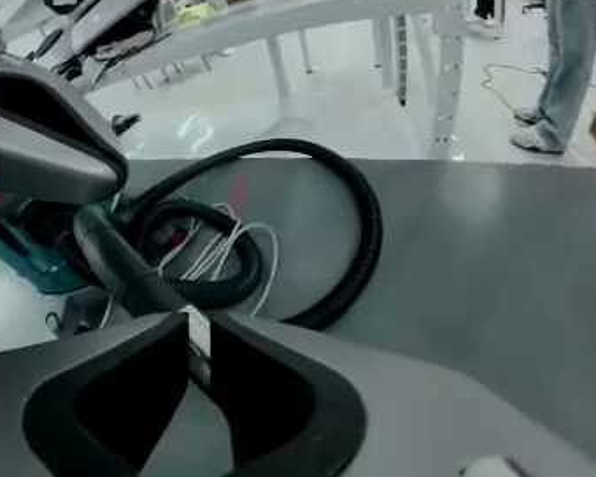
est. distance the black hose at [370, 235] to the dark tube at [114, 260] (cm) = 44.9
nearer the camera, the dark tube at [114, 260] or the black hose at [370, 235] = dark tube
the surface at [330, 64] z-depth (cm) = 172.3
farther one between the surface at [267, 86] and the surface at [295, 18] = surface at [267, 86]
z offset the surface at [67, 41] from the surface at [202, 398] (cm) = 16.6
